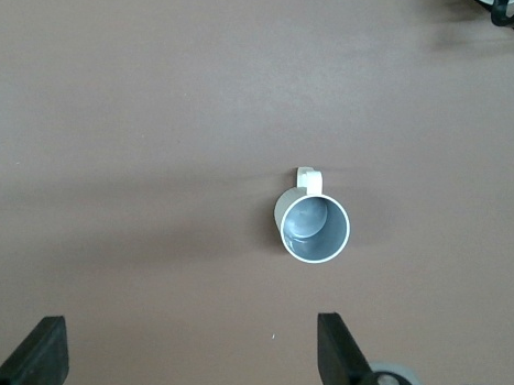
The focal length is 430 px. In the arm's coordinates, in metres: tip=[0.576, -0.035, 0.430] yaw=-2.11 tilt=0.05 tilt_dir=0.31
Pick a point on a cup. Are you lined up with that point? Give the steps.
Cup: at (313, 223)
Spot straight below the gripper: (222, 182)
Error right in the image ≈ 0.124 m
Error up in the image ≈ -0.057 m
Image right, in the arm's axes = (cos(yaw), sin(yaw)) = (cos(-2.11), sin(-2.11)) = (-0.513, -0.858)
Image up, in the arm's axes = (-sin(yaw), cos(yaw)) = (0.858, -0.513)
Move = error right * image right + error up * image up = 0.124 * (-0.513, -0.858) + (-0.057) * (0.858, -0.513) = (-0.113, -0.077) m
New position = tip + move = (0.576, -0.035) + (-0.113, -0.077) = (0.463, -0.112) m
Length of the move = sqrt((-0.113)^2 + (-0.077)^2) = 0.137 m
Lined up (within 0.02 m)? 0.137 >= 0.02, so no
